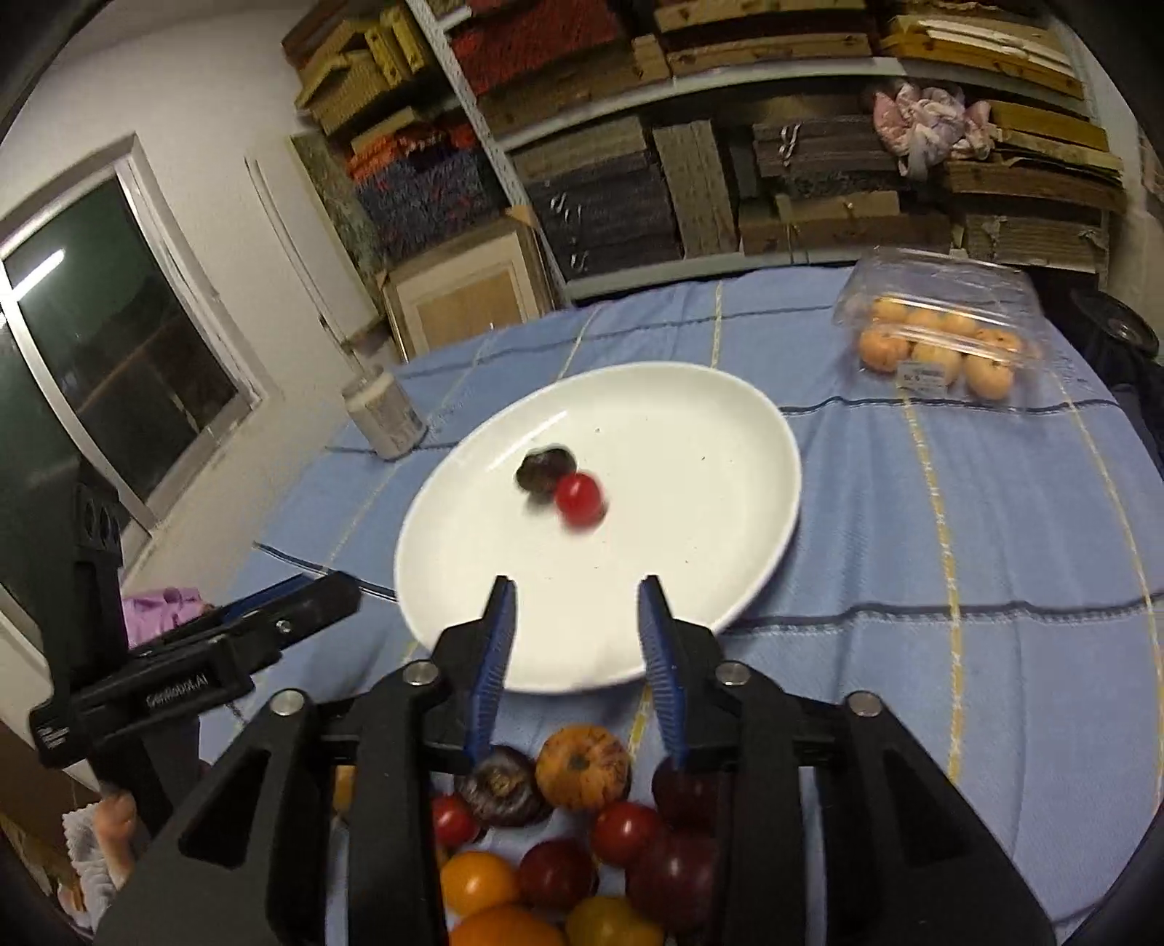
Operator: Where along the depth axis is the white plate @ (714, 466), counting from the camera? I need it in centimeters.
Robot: roughly 27.3 centimeters
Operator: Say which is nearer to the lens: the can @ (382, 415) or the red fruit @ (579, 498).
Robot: the red fruit
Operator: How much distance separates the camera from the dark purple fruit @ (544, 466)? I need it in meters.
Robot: roughly 0.290 meters
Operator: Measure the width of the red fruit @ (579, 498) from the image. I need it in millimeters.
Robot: roughly 30 millimeters
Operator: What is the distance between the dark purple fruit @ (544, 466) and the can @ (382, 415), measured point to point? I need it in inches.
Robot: roughly 9.1 inches
